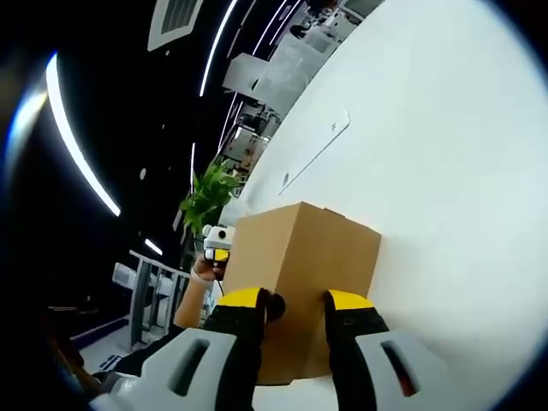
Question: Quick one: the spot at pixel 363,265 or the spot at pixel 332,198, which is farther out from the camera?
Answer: spot at pixel 332,198

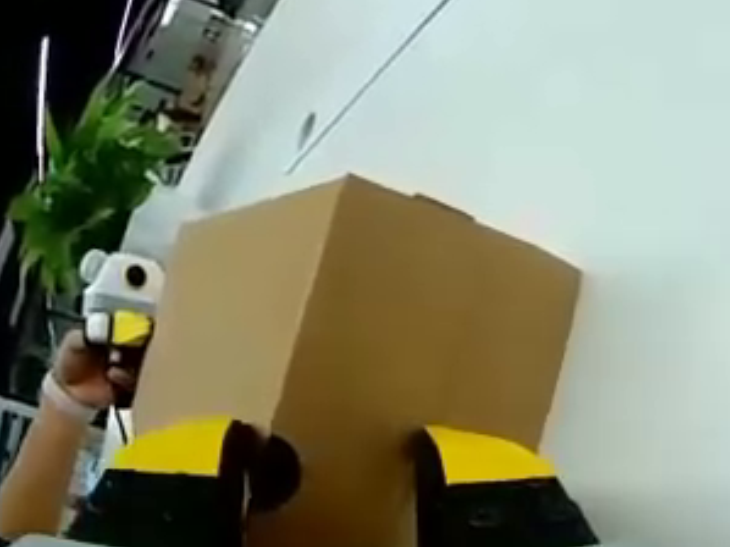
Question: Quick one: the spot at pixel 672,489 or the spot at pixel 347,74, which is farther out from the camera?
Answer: spot at pixel 347,74

